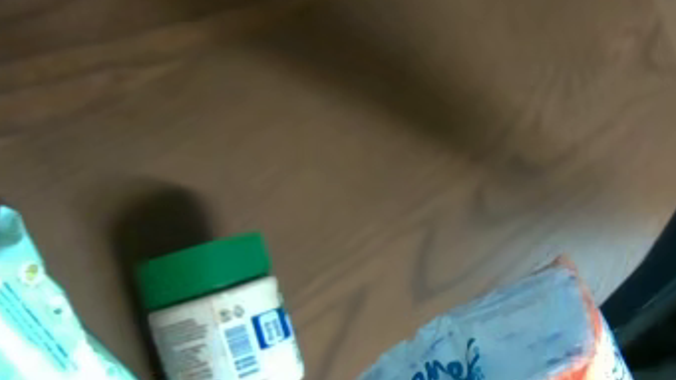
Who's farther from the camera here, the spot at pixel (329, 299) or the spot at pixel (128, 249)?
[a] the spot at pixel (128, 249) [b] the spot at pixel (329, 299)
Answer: [b] the spot at pixel (329, 299)
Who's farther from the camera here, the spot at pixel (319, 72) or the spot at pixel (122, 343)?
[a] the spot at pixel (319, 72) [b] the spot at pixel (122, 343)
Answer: [a] the spot at pixel (319, 72)
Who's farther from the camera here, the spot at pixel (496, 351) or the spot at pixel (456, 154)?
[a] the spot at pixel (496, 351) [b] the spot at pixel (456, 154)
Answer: [b] the spot at pixel (456, 154)
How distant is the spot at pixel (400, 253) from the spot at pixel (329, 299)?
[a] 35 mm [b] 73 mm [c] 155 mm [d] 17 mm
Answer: [b] 73 mm
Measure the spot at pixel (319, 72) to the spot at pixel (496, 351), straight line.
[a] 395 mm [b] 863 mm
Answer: [a] 395 mm
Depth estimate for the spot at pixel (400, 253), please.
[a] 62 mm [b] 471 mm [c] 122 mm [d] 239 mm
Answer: [b] 471 mm
